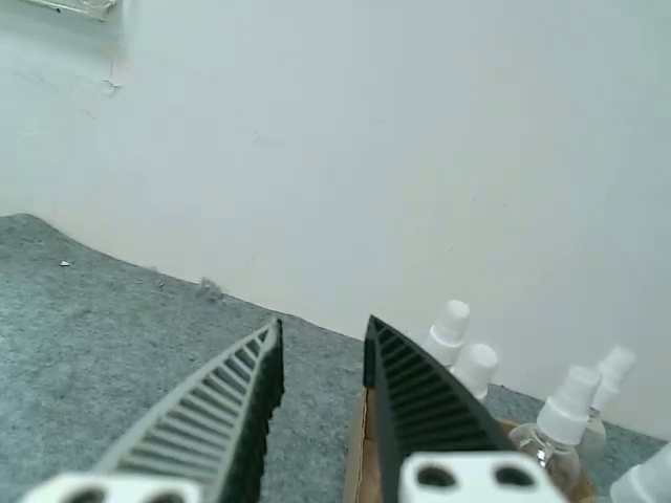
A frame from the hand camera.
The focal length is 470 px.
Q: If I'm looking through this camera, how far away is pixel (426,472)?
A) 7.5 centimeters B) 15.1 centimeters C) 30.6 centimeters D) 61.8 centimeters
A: A
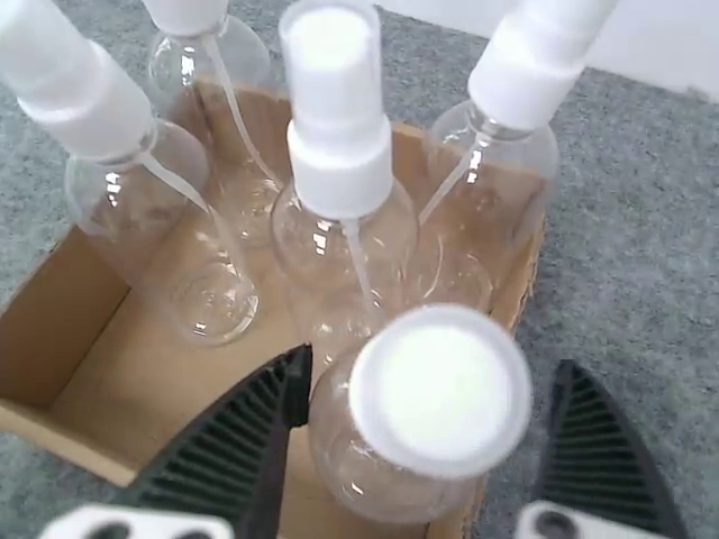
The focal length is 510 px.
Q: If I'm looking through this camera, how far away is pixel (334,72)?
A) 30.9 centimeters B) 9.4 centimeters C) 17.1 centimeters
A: B
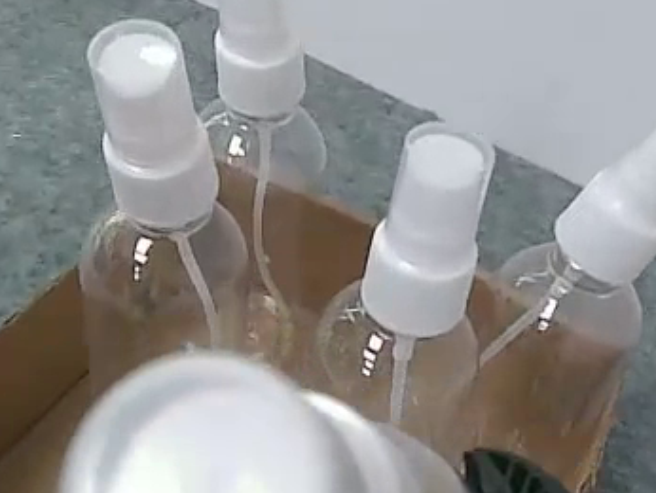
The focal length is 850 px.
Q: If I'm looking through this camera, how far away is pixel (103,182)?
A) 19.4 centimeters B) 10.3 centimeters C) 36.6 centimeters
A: C
